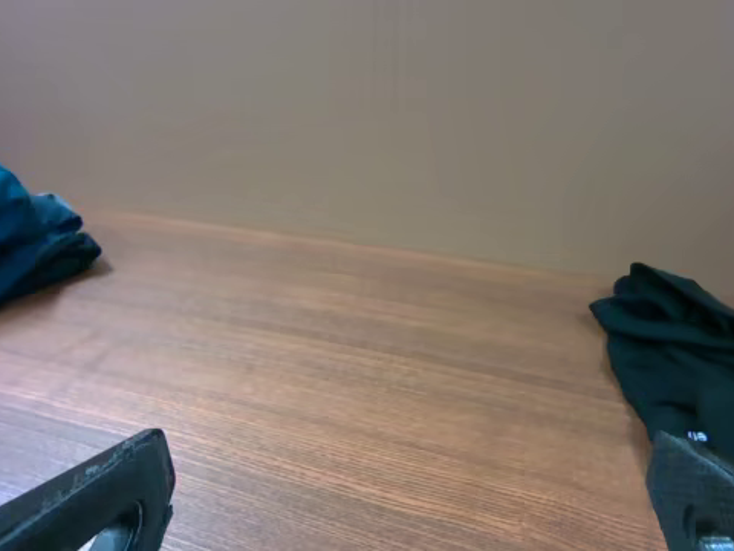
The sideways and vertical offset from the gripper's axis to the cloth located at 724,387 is 217 mm to the right and 152 mm down.
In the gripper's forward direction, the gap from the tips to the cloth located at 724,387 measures 220 mm.
